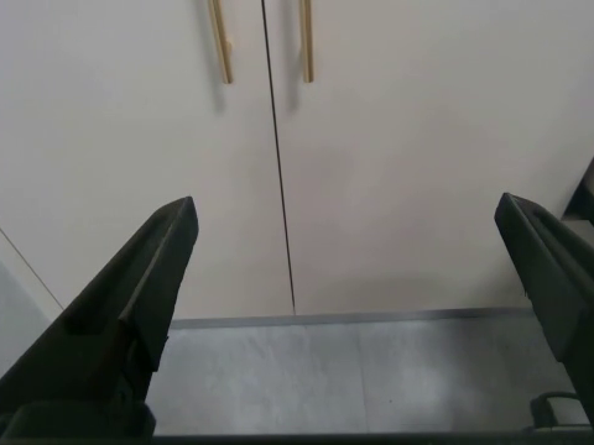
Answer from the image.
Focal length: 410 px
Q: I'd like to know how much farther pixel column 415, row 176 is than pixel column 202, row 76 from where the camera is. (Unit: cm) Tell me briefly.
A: Looks like 10.1 cm.
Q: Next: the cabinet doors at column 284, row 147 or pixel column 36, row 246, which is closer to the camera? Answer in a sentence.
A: Pretty sure it's the cabinet doors at column 284, row 147.
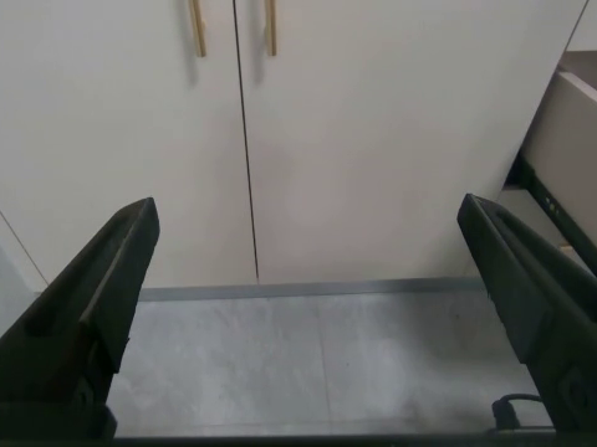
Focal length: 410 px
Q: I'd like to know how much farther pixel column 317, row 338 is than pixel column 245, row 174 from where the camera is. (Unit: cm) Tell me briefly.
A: Looks like 24.8 cm.
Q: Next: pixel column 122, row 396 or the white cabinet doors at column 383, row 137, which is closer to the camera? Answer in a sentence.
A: Pretty sure it's the white cabinet doors at column 383, row 137.
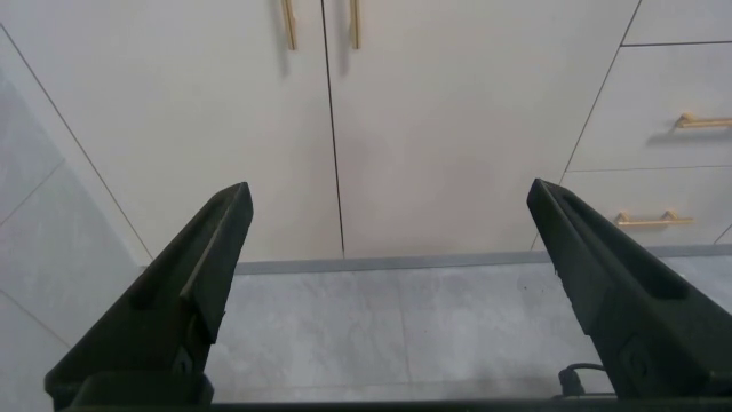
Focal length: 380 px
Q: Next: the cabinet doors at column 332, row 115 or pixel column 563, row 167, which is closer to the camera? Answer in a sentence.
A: Pretty sure it's the cabinet doors at column 332, row 115.
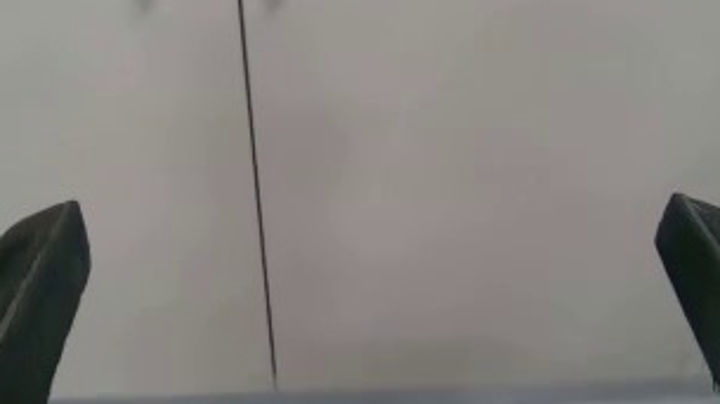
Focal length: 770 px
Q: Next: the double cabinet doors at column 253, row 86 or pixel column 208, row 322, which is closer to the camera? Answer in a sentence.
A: Pretty sure it's the double cabinet doors at column 253, row 86.
